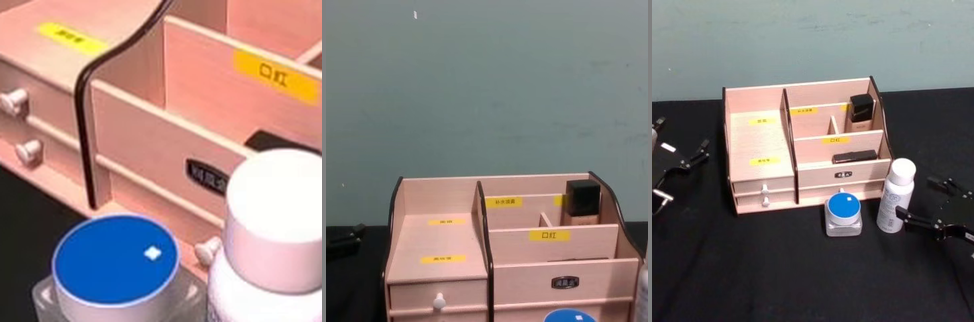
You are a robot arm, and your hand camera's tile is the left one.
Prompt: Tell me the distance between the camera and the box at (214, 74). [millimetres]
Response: About 339 millimetres.

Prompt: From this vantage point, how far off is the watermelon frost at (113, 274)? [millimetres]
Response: About 268 millimetres.

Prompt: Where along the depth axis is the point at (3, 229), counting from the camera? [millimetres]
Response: About 370 millimetres.

